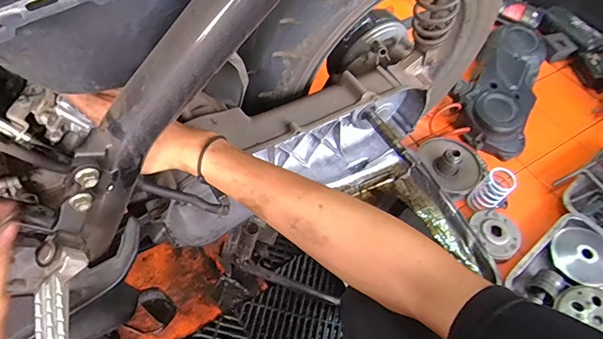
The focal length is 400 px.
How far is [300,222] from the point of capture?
367 mm

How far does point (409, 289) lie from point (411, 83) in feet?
1.109

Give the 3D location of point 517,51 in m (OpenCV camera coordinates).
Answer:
(0.582, -0.318, 1.068)

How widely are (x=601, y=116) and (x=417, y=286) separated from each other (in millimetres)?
1056

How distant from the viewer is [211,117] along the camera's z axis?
50.5cm

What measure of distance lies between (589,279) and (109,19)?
1009mm

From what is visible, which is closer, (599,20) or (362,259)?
(362,259)

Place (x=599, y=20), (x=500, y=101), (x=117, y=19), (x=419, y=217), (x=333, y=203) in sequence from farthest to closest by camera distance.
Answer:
(x=599, y=20) → (x=500, y=101) → (x=419, y=217) → (x=333, y=203) → (x=117, y=19)

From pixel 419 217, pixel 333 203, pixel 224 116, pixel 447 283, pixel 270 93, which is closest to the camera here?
pixel 447 283

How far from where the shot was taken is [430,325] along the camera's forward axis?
1.109 ft

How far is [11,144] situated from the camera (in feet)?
1.265

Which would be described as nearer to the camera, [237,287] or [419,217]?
[237,287]

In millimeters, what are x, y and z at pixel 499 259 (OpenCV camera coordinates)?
(413, 187, 827)

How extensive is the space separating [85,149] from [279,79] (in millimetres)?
309

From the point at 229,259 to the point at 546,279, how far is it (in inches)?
24.70

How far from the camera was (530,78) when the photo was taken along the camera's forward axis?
1.091 metres

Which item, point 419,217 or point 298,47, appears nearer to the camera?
point 298,47

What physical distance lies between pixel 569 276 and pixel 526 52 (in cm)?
59.4

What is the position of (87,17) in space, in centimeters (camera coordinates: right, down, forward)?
(-15.1, -10.7, 27.9)

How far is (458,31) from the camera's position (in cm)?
73.8

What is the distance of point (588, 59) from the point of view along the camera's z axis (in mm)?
1163

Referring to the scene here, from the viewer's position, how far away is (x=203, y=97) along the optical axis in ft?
1.833

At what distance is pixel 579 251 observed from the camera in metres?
0.827
